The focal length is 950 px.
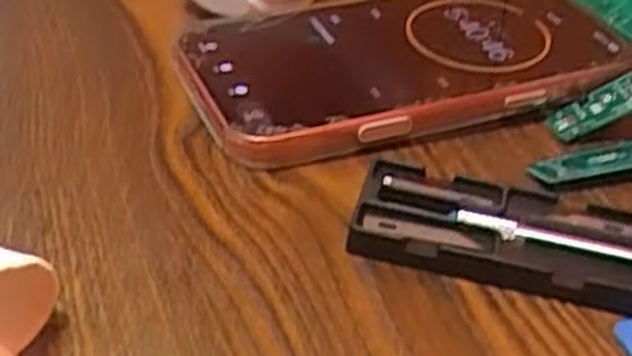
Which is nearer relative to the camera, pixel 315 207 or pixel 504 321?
pixel 504 321

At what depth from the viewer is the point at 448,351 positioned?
0.812 ft

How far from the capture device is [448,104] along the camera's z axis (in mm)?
322

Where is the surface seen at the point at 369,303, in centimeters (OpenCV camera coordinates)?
(1.5, 3.5, 26.1)

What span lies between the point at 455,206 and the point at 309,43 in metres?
0.100

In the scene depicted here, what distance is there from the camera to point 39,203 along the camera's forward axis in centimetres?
28.8

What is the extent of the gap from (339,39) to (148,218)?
0.378 ft

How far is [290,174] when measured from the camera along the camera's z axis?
0.307m

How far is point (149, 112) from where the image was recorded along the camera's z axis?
325 mm

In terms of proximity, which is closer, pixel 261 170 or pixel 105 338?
pixel 105 338

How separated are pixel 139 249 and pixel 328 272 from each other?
0.055 metres

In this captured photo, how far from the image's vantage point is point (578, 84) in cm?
34.5

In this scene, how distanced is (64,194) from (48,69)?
0.229 ft

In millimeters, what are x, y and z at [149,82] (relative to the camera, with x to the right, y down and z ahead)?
(-60, -34, 342)

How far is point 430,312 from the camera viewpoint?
0.260 meters

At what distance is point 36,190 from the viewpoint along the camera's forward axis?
0.291 metres

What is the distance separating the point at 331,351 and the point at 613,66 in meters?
0.170

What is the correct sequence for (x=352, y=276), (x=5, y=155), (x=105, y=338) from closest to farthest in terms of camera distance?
(x=105, y=338) → (x=352, y=276) → (x=5, y=155)

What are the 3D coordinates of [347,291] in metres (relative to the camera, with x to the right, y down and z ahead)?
(0.009, 0.032, 0.265)

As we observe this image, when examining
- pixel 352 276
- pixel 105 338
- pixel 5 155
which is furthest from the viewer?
pixel 5 155

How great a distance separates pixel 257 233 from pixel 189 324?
4.1 cm

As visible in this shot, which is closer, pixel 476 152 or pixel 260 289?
pixel 260 289

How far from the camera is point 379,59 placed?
1.172 feet
